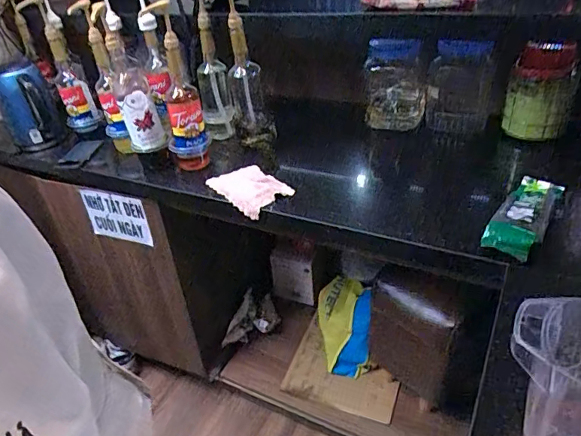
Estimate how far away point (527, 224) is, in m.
0.786
